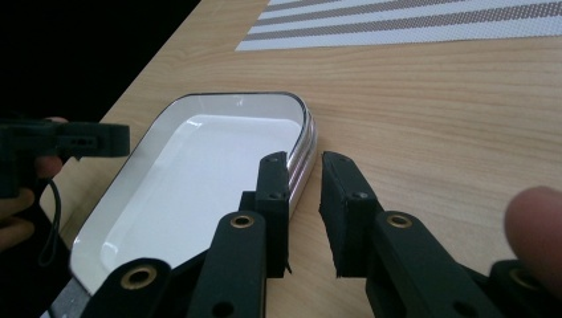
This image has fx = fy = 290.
Question: What depth would a depth sensor at the camera report for the surface at (467, 141)? [metres] Round it.
Answer: 0.14 m

Question: What distance is the surface at (16, 212) from the camera at? [metres] Round it.
Answer: 0.21 m

Question: Given the surface at (106, 199) and the surface at (488, 32), return the one farther from the camera.
Answer: The surface at (106, 199)

Question: how far away is the surface at (16, 212) from the surface at (192, 269)
[metres] Round it.
Answer: 0.23 m

Question: How far is the surface at (451, 49) from where the picture was taken? [metres] Round it.
Answer: 0.17 m

Question: Looking at this photo, what's the depth of the surface at (192, 269)? [metres] Round it.
Answer: 0.06 m

